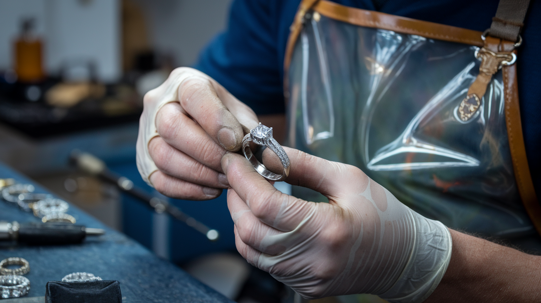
Estimate the distance that separates the silver ring seen at 270,143 and the jeweler's tool seen at 137,192.
20.9 centimeters
What's the distance to the silver ring seen at 270,143 from the camera position?
30.9 centimeters
Tell me the distance from the viewpoint to the jeweler's tool seen at 137,192.
48.6 centimeters
